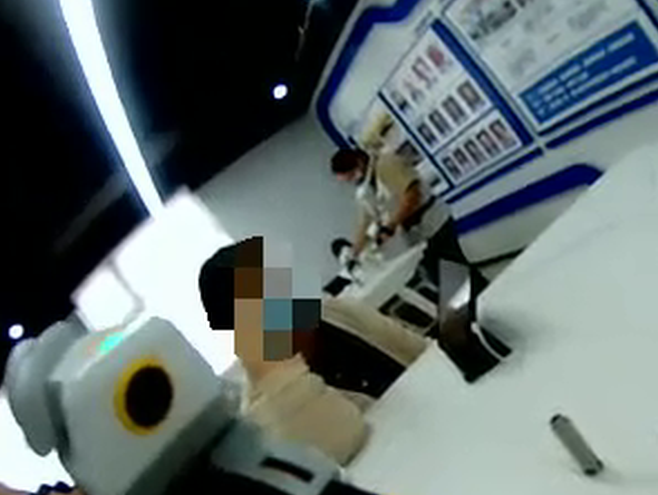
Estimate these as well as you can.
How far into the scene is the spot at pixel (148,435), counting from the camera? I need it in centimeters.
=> I'd say 15.7 cm.
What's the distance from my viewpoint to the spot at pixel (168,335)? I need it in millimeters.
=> Depth: 174 mm.
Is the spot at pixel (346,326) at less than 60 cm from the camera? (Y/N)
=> N
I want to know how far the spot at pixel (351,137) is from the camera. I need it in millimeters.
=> It's about 4590 mm away.
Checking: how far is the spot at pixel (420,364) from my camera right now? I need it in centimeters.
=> That's 76.8 cm.
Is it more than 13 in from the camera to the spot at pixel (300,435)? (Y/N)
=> Y
